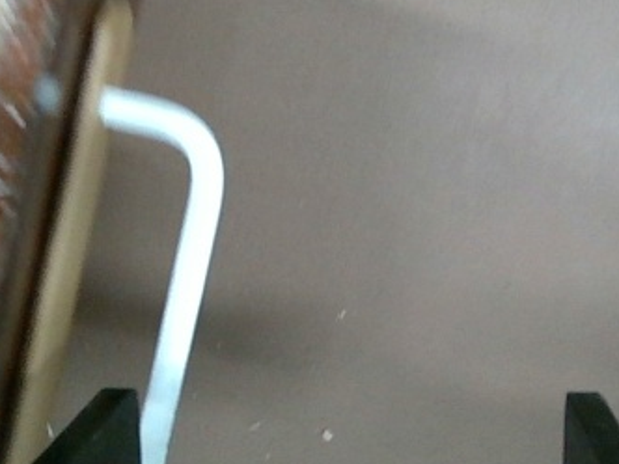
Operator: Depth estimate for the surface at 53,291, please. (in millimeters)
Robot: 163 millimeters.
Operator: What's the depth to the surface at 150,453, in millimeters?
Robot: 176 millimeters.
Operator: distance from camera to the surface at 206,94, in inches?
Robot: 12.4 inches.
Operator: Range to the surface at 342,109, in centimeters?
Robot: 31.6 centimeters.
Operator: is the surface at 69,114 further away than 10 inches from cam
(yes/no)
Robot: No.
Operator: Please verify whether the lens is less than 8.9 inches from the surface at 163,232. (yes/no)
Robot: No.
